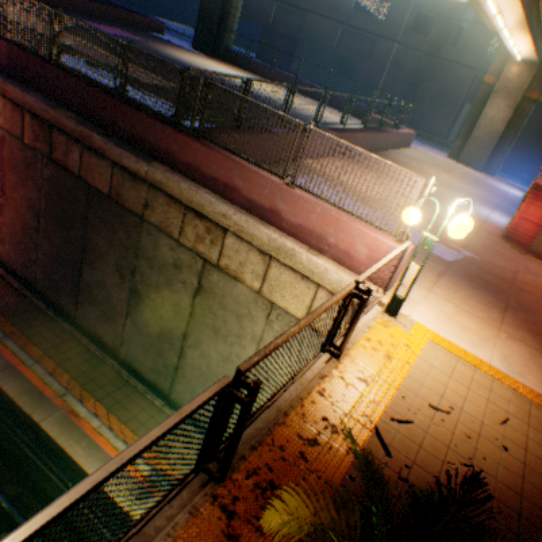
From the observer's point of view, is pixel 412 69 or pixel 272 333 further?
pixel 412 69

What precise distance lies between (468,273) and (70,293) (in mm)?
11315

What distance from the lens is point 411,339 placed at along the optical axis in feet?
22.5

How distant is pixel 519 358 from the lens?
7.40 metres

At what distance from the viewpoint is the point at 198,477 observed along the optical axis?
396 centimetres

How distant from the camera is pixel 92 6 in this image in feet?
102

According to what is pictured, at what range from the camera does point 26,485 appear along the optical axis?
10.8 metres

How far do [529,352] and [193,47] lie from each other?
114 feet

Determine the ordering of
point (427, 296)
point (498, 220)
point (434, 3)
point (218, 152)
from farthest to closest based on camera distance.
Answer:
1. point (434, 3)
2. point (498, 220)
3. point (218, 152)
4. point (427, 296)

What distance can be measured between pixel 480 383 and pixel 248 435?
3903 mm

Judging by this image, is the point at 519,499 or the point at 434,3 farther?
the point at 434,3

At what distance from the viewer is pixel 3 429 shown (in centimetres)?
1145

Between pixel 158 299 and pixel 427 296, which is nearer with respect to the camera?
pixel 427 296

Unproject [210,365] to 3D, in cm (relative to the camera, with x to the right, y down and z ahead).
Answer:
(-150, 237, 1089)

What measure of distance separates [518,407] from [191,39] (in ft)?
161

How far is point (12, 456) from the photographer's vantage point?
11.3 meters

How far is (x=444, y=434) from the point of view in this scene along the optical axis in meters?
5.21

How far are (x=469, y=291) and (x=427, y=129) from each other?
31704 mm

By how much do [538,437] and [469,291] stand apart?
4132 mm

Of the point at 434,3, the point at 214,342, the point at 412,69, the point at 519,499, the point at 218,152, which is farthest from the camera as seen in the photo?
the point at 412,69

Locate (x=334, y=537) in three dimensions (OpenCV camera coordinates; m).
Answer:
(0.38, 1.58, 2.55)

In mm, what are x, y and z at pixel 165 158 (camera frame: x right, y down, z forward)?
(-2403, -2574, 10084)

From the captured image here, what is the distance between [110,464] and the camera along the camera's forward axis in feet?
8.29
